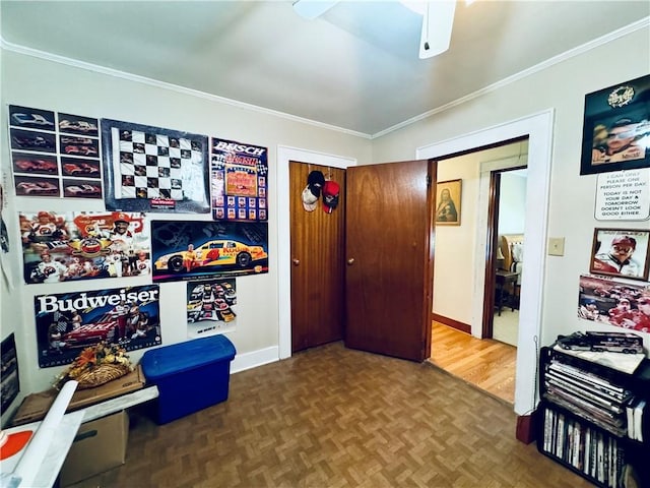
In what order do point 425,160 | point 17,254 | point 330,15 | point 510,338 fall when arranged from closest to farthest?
1. point 330,15
2. point 17,254
3. point 425,160
4. point 510,338

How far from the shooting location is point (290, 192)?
2.56 metres

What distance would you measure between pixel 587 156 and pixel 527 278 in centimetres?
77

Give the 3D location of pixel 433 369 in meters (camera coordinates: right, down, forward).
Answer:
(0.99, 1.14, 2.39)

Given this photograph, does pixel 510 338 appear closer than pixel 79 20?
No

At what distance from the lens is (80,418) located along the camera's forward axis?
110cm

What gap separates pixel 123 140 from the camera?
1794mm

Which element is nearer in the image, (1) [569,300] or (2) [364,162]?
(1) [569,300]

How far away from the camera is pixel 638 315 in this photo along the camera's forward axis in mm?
1323

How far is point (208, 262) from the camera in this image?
7.06 feet

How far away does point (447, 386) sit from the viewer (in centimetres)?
214

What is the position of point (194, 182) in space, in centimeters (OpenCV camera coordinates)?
(-102, -48, 206)

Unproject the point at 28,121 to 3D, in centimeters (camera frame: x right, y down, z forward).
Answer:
(-176, -73, 156)

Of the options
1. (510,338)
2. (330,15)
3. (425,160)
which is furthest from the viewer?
(510,338)

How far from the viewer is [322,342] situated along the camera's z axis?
288 cm

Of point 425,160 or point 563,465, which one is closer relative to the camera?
point 563,465

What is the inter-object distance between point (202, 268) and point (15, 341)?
1.06 meters

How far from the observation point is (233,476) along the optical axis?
136 centimetres

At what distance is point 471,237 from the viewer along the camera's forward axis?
3.10 metres

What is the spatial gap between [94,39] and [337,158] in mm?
1957

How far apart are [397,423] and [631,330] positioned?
1370mm

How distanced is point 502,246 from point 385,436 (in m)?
3.59

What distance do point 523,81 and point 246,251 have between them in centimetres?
238
